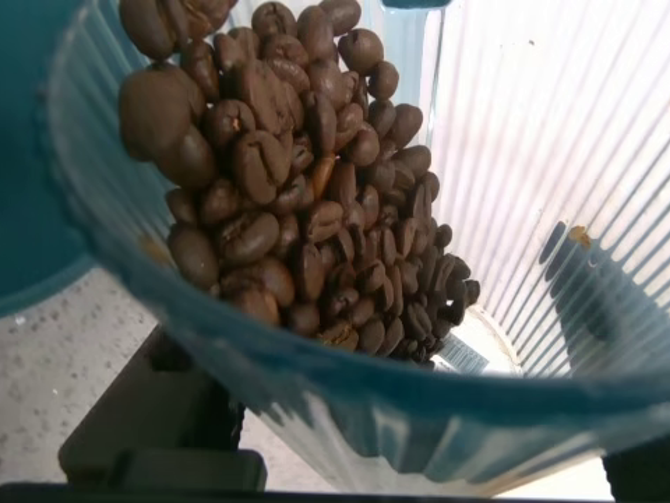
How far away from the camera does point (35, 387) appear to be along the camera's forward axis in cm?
20.0

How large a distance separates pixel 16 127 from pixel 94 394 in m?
0.126

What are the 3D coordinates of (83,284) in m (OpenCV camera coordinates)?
(-0.118, 0.016, 0.223)

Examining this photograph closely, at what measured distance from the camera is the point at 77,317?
0.219 metres

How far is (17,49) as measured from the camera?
16.5cm

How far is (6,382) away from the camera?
19.0 cm

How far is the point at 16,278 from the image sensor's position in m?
0.123

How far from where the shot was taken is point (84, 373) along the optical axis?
21.9cm

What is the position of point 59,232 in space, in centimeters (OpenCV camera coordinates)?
(-7.9, -0.5, 13.6)

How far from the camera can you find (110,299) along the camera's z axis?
235 mm

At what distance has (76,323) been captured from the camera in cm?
21.8

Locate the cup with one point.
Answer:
(627, 210)
